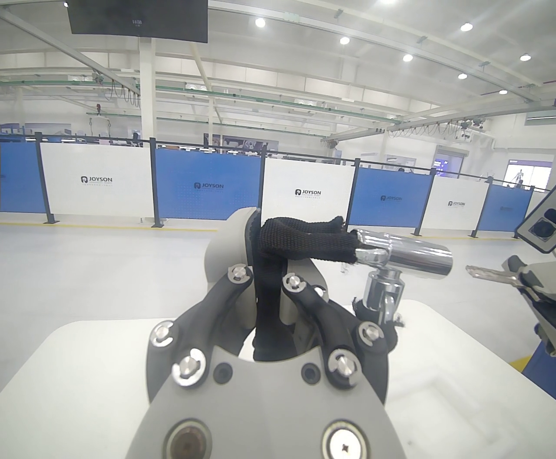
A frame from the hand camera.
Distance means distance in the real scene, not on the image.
range pixel (290, 165) to pixel (189, 79) = 13.2ft
pixel (290, 165) distance from lens = 9.6ft
pixel (226, 207) depth = 9.8ft
pixel (124, 124) camera range = 16.8ft
pixel (189, 79) to pixel (128, 210) depth separation = 6.7ft
pixel (128, 210) → pixel (124, 124) length = 12.4ft
farther from viewpoint pixel (378, 57) vs pixel (410, 360) = pixel (378, 57)
range pixel (378, 57) to pixel (226, 207) = 14.8ft
